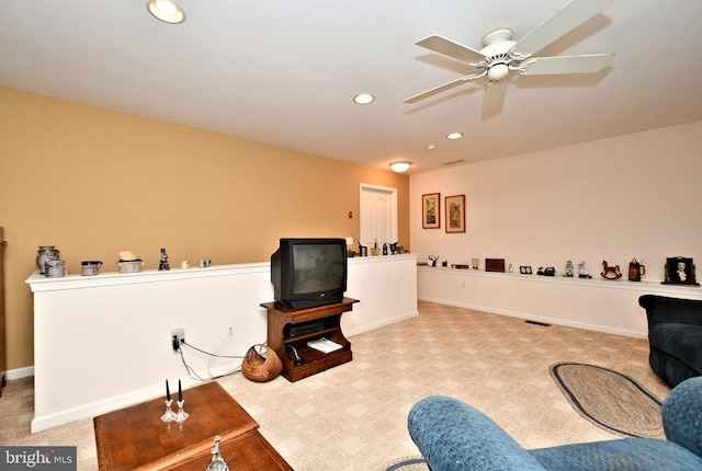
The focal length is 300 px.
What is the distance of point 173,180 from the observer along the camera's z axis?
323 centimetres

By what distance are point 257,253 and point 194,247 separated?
752mm

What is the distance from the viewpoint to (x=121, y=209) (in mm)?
2930

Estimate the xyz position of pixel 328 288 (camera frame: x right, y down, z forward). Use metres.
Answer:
(-0.22, 0.51, 2.94)

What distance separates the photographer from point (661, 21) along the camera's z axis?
1.73 meters

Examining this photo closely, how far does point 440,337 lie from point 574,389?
1443mm

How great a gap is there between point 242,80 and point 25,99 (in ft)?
6.15

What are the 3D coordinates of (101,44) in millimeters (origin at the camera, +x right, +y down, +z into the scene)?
(-1562, -1198, 1902)

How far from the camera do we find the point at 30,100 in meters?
2.54

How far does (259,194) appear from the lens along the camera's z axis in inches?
154

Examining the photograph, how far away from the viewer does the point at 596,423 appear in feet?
6.38

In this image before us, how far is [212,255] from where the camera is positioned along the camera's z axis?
3.49 meters

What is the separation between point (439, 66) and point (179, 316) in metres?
2.81

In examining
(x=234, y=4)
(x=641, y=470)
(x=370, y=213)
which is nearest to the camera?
(x=641, y=470)

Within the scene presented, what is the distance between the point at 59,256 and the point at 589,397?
4.47m

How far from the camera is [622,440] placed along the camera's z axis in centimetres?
110

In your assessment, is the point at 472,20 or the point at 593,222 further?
the point at 593,222

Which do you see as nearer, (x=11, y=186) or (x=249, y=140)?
(x=11, y=186)

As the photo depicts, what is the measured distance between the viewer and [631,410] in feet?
6.85

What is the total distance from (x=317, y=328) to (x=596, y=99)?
3350 millimetres

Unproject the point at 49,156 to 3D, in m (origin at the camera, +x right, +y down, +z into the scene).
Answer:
(-2.60, -0.69, 2.62)

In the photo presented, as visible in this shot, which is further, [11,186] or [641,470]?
[11,186]

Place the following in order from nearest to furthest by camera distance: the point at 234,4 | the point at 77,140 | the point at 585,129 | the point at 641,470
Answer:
the point at 641,470
the point at 234,4
the point at 77,140
the point at 585,129
